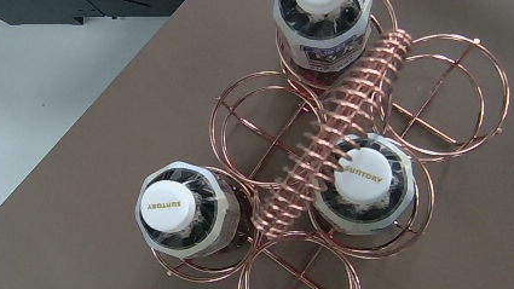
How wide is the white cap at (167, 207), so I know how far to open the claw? My estimate is 32 millimeters.
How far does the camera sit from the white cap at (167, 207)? About 323 millimeters.
